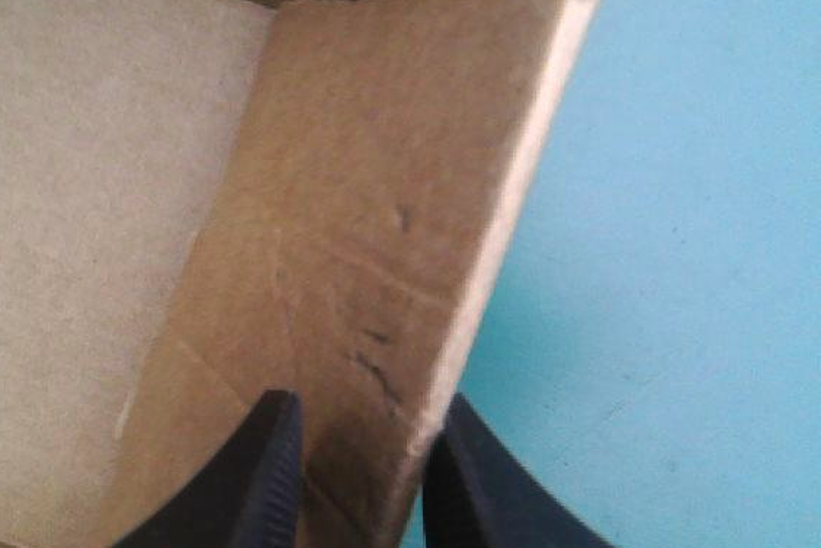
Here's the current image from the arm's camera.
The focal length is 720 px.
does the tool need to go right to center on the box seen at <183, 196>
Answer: no
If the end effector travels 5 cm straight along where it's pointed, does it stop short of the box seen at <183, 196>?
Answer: yes
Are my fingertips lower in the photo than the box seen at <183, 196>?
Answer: yes
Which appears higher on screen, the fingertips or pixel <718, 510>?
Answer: the fingertips
